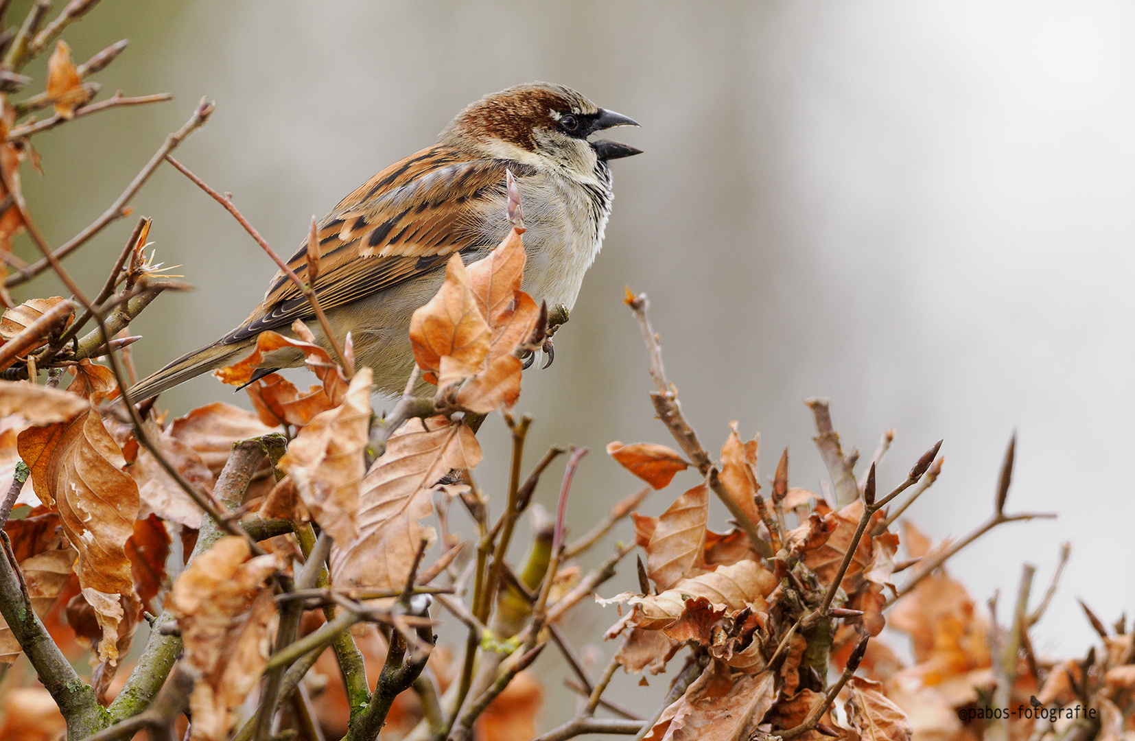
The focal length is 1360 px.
Let me check the distance from the curled dry leaf near (88, 506) to the twig near (679, 422).
A) 5.4 in
B) 20.8 in
C) 10.6 in
A
Depth of the curled dry leaf near (88, 506) from the viewer?
A) 62.6 in
B) 36.1 in
C) 20.8 in
D) 12.0 in
D
how far the spot at pixel (171, 538) from the spot at pixel (99, 558)
A) 1.5 in
B) 1.0 in
C) 2.2 in
A
So which is further, the spot at pixel (195, 630) or the spot at pixel (171, 538)?
A) the spot at pixel (171, 538)
B) the spot at pixel (195, 630)
A
